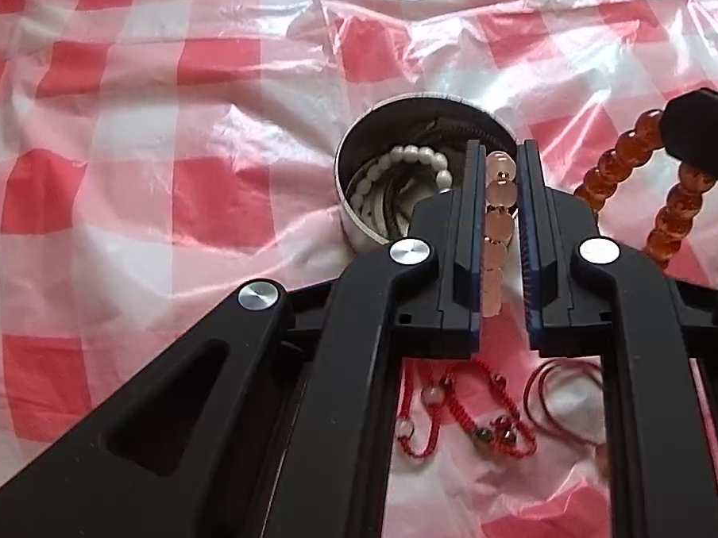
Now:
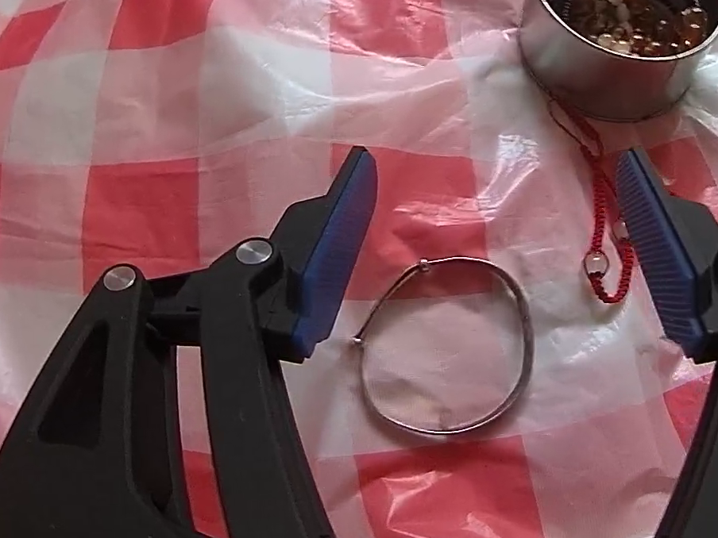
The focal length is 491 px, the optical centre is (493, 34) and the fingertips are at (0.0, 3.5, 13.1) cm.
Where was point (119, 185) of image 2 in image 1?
[26, 353]
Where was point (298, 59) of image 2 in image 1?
[144, 256]
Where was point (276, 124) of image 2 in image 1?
[129, 319]
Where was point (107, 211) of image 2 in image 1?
[21, 373]
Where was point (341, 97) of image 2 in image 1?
[178, 293]
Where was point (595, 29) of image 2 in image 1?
[399, 210]
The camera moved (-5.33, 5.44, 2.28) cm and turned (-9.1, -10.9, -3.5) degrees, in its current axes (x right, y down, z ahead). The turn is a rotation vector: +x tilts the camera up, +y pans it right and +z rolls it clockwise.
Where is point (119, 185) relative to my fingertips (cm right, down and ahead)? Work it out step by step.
In image 1: (26, 353)
Lens distortion: too large to triangulate
Estimated depth: about 14.2 cm
Right of the camera: about -14.5 cm
Down from the camera: about 5.8 cm
From the fingertips = (right, down, depth) - fingertips = (-14.5, 5.8, 14.2) - (0.0, 3.5, 13.1) = (-14.5, 2.3, 1.1) cm
If I closed now, would that point be between the fingertips? no
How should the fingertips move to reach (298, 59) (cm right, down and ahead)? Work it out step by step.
In image 1: (144, 256)
Lens distortion: too large to triangulate
Estimated depth: about 18.9 cm
Right of the camera: about -8.0 cm
Down from the camera: about 1.1 cm
From the fingertips = (right, down, depth) - fingertips = (-8.0, 1.1, 18.9) - (0.0, 3.5, 13.1) = (-8.0, -2.4, 5.8) cm
If I closed now, would that point be between the fingertips? no
